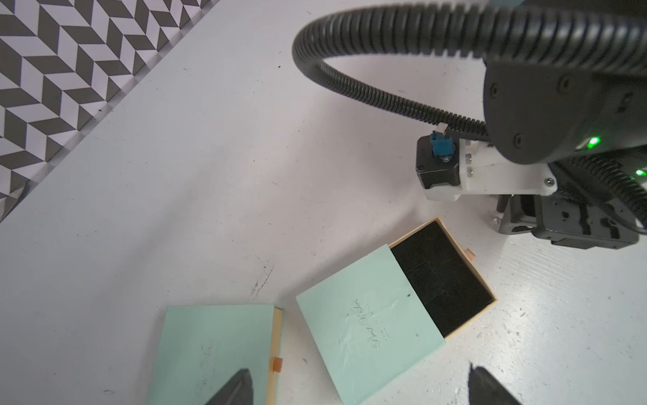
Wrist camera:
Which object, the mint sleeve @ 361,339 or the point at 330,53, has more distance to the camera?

the mint sleeve @ 361,339

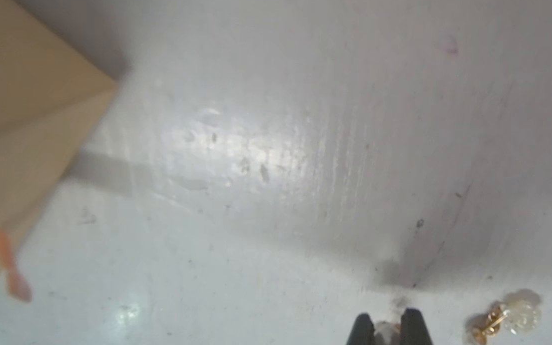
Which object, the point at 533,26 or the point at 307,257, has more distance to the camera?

the point at 307,257

